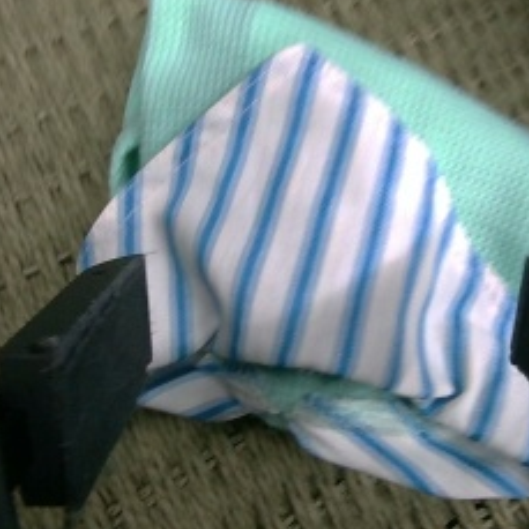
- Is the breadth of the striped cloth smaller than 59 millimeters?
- no
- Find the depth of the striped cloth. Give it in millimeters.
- 142 millimeters
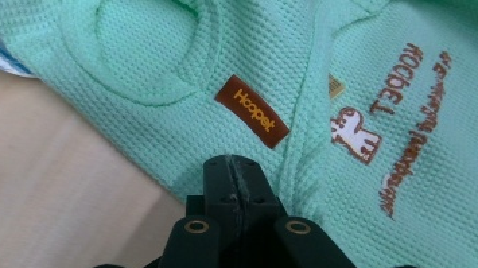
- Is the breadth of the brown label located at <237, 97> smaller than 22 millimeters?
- yes
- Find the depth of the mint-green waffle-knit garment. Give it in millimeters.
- 123 millimeters
